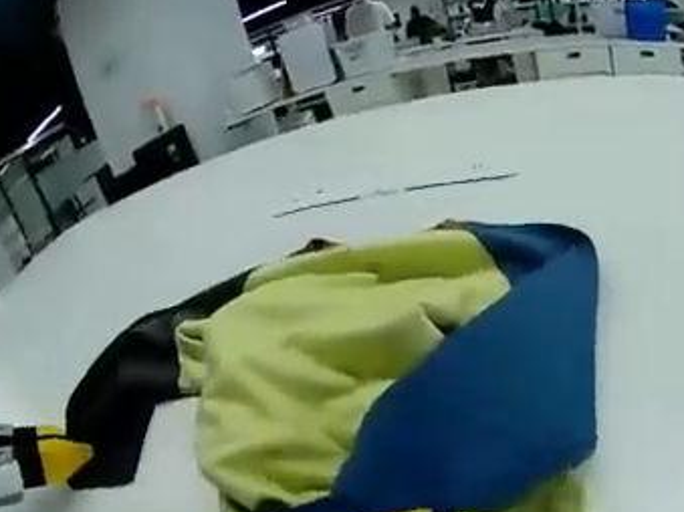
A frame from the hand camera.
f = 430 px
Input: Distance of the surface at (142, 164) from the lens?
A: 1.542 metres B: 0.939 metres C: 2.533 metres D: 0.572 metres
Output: C
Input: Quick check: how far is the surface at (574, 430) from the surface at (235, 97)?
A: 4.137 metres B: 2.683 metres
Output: B
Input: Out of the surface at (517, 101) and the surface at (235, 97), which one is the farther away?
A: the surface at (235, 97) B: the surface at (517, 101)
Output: A
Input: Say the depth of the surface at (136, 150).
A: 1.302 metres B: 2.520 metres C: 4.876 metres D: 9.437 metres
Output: B
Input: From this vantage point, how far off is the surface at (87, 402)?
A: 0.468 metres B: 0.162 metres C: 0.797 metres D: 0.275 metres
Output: D
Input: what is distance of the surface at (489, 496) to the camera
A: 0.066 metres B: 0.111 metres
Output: B
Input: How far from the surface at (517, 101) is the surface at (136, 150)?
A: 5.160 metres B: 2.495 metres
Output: B
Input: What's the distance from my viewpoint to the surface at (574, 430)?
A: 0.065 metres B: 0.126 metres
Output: B
